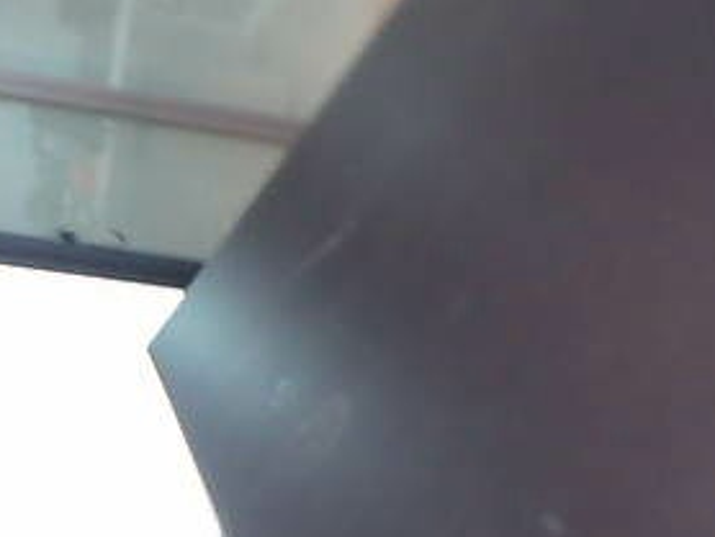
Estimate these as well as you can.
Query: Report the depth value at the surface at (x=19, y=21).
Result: 209.9 cm
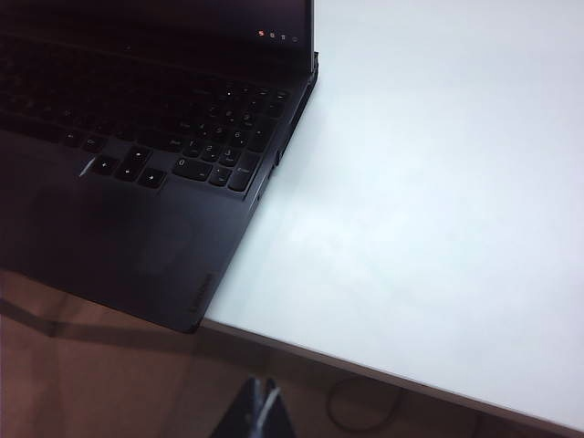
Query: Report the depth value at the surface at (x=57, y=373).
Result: 99.2 cm
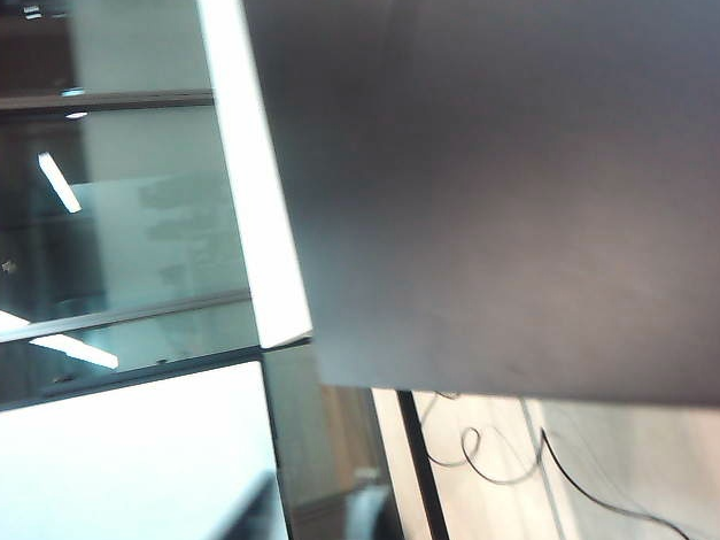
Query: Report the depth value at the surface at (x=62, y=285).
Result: 210.2 cm
